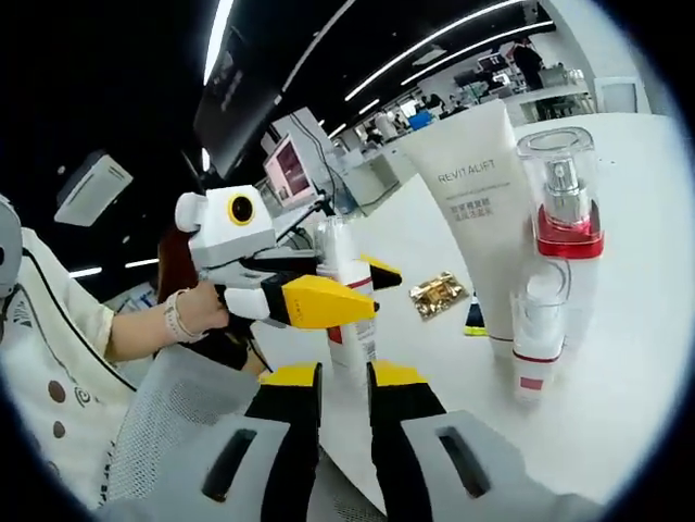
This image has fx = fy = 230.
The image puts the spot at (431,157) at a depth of 102 millimetres.
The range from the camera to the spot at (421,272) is 330 millimetres.
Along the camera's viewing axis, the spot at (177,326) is 208 millimetres out.
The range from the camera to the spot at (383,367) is 95 millimetres.
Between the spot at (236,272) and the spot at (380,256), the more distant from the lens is the spot at (380,256).
